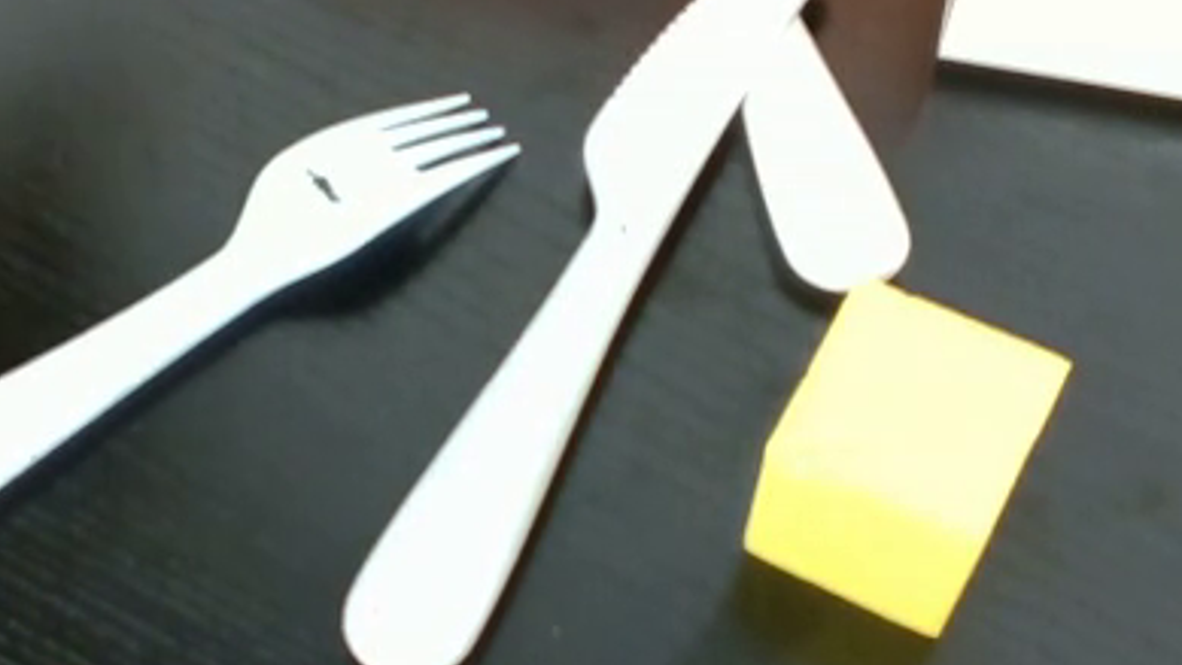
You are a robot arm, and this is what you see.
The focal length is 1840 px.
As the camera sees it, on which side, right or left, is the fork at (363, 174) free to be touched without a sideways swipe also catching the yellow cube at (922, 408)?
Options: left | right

left

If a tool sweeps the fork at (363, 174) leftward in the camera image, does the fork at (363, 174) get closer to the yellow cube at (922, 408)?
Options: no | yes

no

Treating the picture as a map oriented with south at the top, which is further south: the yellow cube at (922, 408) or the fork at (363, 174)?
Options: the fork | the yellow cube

the fork

